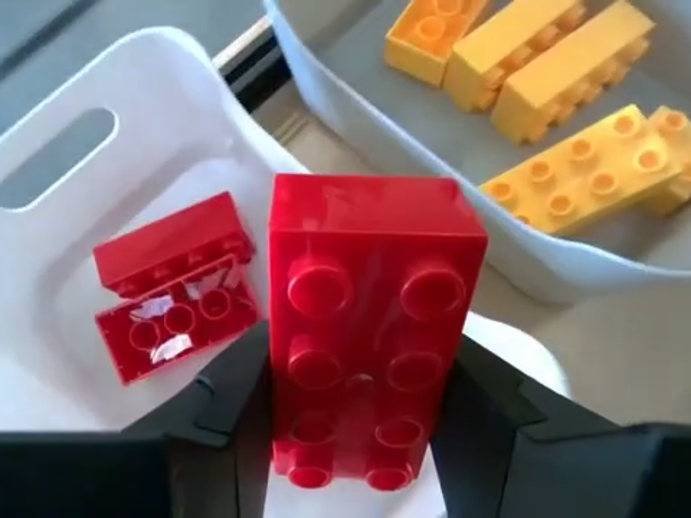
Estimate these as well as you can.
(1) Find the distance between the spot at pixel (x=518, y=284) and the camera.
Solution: Roughly 0.206 m from the viewpoint.
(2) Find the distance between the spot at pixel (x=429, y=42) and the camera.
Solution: Roughly 0.219 m from the viewpoint.
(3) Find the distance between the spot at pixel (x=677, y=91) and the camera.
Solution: Roughly 0.230 m from the viewpoint.
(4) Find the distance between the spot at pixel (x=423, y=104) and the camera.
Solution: Roughly 0.238 m from the viewpoint.
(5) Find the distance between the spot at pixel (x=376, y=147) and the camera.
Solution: Roughly 0.206 m from the viewpoint.
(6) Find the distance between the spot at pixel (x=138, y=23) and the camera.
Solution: Roughly 1.370 m from the viewpoint.
